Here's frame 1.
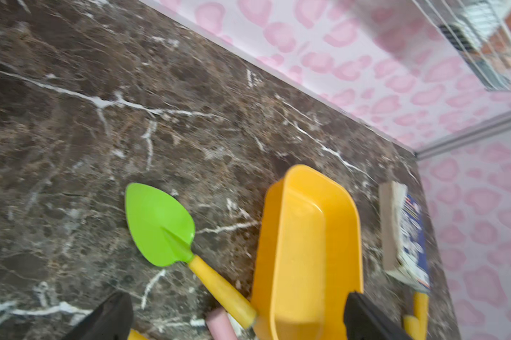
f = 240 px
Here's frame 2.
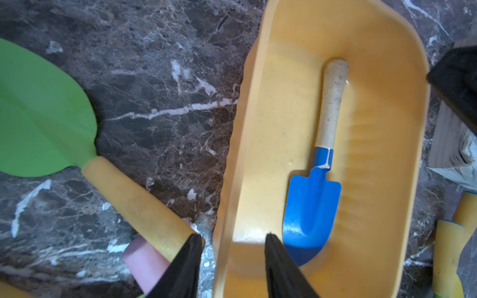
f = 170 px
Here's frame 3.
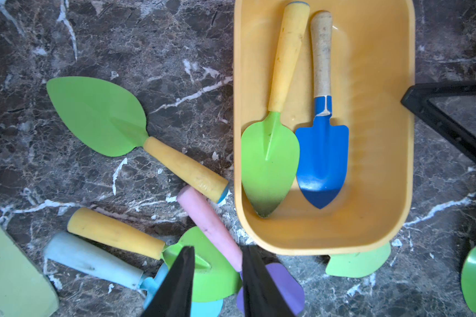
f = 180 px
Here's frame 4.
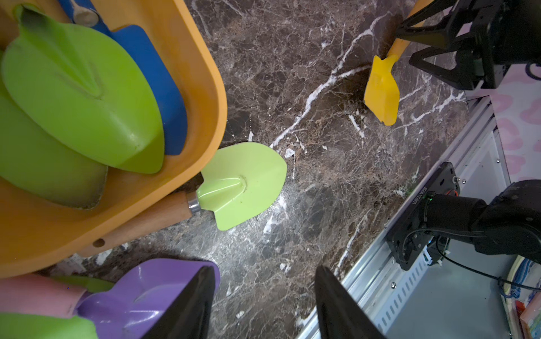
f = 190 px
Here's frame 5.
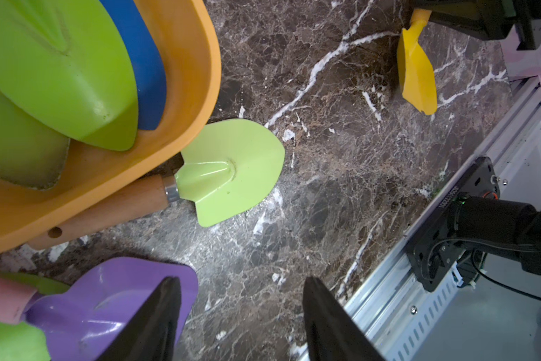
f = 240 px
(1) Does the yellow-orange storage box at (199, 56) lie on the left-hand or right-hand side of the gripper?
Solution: left
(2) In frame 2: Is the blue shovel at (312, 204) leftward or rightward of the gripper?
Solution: right
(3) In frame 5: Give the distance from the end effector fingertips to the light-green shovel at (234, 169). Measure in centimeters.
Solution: approx. 10.0 cm
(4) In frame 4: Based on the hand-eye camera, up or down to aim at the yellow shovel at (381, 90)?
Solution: up
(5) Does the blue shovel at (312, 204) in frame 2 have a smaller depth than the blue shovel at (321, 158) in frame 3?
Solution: yes
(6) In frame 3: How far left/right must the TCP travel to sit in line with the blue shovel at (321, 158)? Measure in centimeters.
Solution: right 12.2 cm
